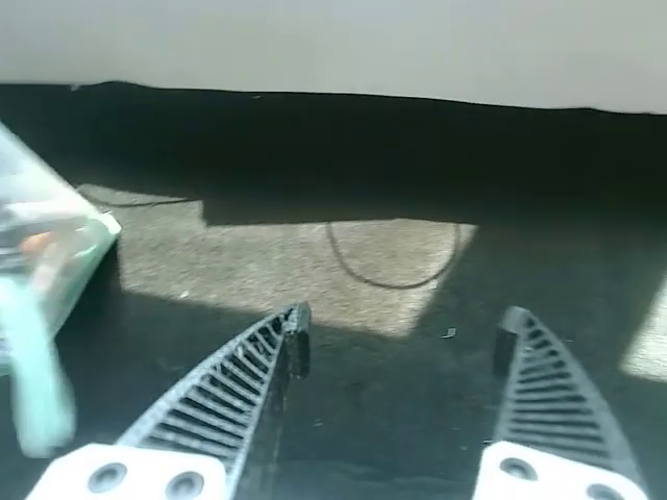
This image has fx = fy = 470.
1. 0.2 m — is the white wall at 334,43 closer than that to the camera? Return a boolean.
False
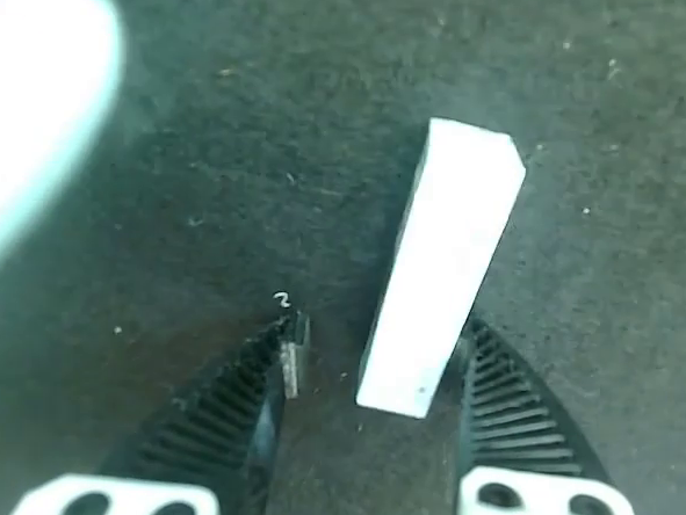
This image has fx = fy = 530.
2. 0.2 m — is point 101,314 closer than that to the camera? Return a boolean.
True
